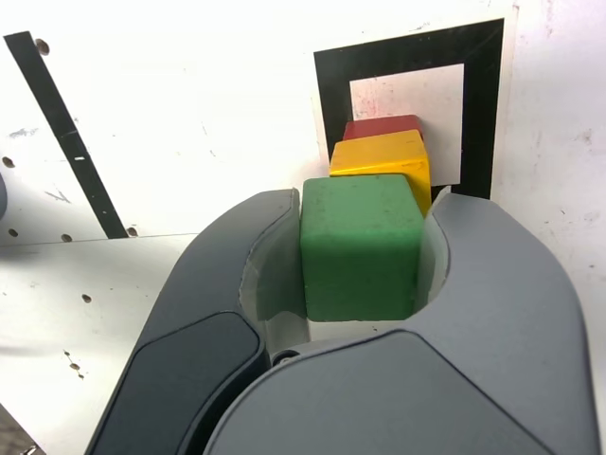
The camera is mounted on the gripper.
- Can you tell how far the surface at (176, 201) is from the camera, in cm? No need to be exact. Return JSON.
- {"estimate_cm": 27}
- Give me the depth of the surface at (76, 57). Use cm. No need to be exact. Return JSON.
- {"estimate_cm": 23}
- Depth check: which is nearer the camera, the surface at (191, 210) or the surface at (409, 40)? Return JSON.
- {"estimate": "surface at (409, 40)"}
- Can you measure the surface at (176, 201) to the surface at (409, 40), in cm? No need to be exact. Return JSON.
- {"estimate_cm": 19}
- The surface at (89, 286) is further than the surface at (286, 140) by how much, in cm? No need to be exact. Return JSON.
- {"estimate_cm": 10}
